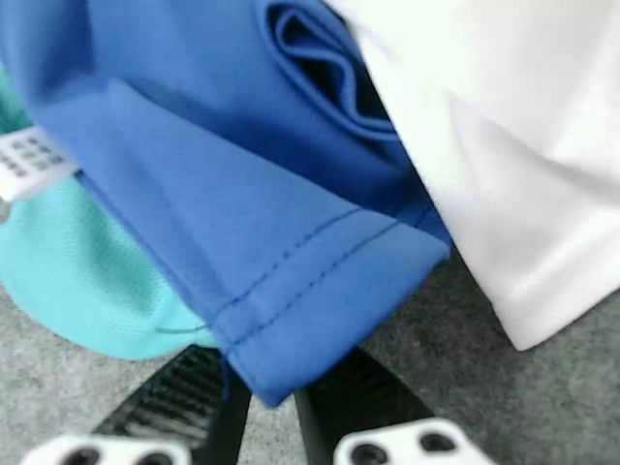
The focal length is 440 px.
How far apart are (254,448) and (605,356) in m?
0.11

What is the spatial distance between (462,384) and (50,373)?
0.14 meters

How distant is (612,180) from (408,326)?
66mm

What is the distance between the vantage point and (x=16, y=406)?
0.16 metres

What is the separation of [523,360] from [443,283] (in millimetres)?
30

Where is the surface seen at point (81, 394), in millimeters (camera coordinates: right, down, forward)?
(-76, 58, 155)

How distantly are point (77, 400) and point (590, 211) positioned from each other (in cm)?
17.1

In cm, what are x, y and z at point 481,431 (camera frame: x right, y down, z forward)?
(5.1, 5.7, 12.5)

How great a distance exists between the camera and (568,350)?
121mm

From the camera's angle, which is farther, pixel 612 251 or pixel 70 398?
pixel 70 398

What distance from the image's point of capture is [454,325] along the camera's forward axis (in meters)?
0.13

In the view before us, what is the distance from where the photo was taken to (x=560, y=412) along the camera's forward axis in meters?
0.12

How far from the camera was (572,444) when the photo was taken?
119 mm

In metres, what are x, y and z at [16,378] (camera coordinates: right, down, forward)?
(-0.104, 0.055, 0.162)

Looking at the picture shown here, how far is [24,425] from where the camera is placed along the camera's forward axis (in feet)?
0.53

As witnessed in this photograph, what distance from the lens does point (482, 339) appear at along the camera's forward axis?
12.6 centimetres

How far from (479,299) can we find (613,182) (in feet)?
0.15

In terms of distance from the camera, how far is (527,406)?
12.3 centimetres

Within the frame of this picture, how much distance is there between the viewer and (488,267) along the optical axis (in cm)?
11.5
